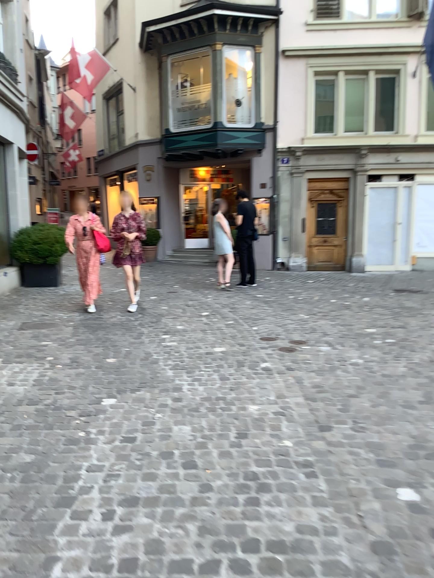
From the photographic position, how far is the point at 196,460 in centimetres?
259

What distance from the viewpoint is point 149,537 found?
1971mm

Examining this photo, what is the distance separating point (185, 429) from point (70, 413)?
2.64 feet

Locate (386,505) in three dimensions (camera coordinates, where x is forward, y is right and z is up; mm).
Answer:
(2184, 776, -1018)

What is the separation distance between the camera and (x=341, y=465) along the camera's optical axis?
2.55 m

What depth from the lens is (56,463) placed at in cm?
254

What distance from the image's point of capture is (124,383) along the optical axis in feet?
12.3

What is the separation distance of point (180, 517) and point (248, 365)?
2.23 m

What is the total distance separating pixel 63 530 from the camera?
2.00 m

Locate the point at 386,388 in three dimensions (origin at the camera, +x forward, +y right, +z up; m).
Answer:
(3.66, 1.30, -0.81)

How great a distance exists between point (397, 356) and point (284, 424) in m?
1.90

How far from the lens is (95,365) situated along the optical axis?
4195 millimetres

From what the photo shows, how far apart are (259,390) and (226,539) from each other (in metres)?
1.73

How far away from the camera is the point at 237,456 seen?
2.65 meters

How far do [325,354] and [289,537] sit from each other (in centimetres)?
275

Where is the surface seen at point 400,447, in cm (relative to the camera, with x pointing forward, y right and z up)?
(273, 105, -94)

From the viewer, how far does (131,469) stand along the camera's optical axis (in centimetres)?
248
